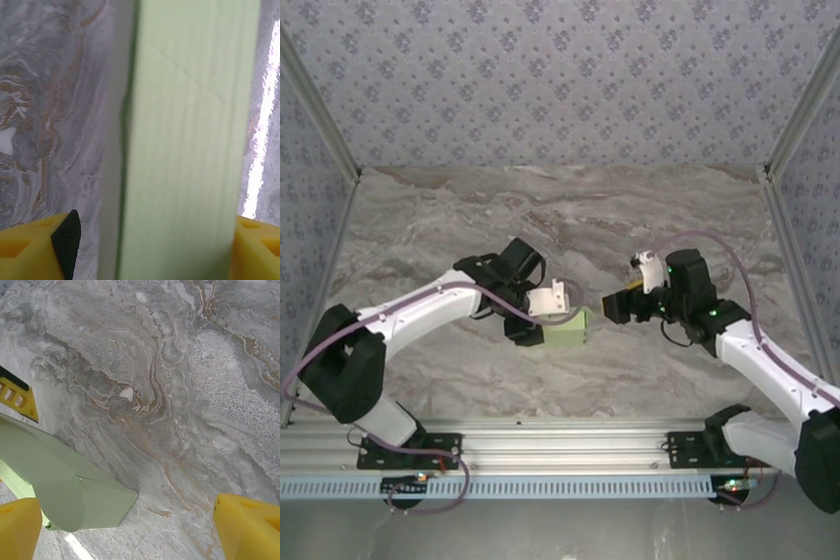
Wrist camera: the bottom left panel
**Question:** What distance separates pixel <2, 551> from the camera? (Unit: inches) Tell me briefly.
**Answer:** The camera sees pixel <2, 551> at a depth of 2.5 inches.

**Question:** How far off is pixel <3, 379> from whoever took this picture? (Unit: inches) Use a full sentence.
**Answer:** In this image, the depth of pixel <3, 379> is roughly 7.2 inches.

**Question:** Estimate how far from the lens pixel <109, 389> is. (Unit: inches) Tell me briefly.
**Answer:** The camera's distance to pixel <109, 389> comes out to 12.3 inches.

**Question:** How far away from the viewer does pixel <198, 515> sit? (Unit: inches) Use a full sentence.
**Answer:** Relative to the camera, pixel <198, 515> sits at a depth of 8.4 inches.

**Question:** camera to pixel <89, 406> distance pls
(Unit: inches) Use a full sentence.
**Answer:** From the viewpoint of this photo, pixel <89, 406> is 12.3 inches away.

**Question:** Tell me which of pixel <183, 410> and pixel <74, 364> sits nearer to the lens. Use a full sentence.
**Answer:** Pixel <183, 410> and pixel <74, 364> differ in depth, and the closer of them is pixel <183, 410>.

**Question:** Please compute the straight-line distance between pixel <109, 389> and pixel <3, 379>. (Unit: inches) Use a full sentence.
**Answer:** The direct distance between pixel <109, 389> and pixel <3, 379> works out to 5.9 inches.

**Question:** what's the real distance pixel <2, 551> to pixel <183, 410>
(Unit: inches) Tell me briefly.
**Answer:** The estimated distance from pixel <183, 410> to pixel <2, 551> is 8.7 inches.

